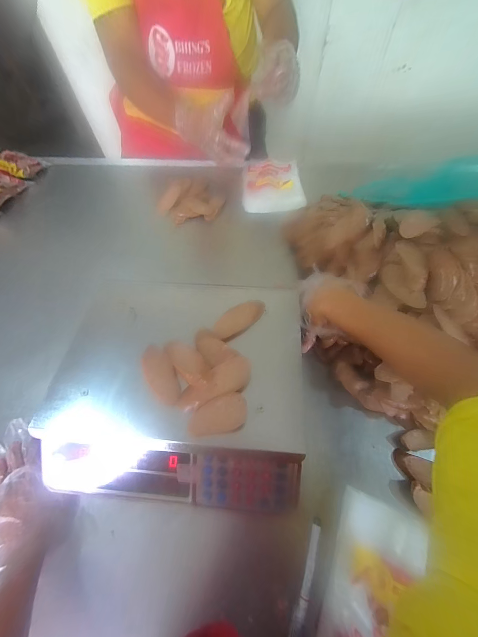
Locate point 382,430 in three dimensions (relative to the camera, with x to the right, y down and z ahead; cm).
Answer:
(23.7, 18.5, 42.4)

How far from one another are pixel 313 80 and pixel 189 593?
2.041 m

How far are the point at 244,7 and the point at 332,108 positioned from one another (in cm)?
98.0

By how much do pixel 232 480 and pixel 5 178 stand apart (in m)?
0.995

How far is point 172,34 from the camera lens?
2.279 feet

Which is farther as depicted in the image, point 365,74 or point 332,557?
point 365,74

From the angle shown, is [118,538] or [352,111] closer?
[118,538]

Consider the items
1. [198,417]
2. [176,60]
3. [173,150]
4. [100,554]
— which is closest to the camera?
[198,417]

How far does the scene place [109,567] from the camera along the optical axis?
1.169 feet

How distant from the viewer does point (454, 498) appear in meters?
0.180

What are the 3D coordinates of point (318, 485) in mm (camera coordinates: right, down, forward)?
(121, 255, 391)

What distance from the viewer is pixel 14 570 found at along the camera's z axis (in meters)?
0.312

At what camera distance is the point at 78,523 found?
1.245ft

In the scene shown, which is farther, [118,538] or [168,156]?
[168,156]

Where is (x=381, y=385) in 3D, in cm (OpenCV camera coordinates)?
(22.7, 10.7, 40.9)

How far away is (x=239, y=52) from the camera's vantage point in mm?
749

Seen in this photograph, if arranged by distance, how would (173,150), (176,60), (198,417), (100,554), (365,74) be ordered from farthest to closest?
(365,74) > (173,150) > (176,60) > (100,554) > (198,417)

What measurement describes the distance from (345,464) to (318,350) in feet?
0.627

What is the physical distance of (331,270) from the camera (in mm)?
490

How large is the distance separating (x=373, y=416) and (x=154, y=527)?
0.385 metres

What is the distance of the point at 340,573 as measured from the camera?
1.053 feet

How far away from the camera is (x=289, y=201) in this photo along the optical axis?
2.264 feet

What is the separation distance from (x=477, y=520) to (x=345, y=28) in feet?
6.202
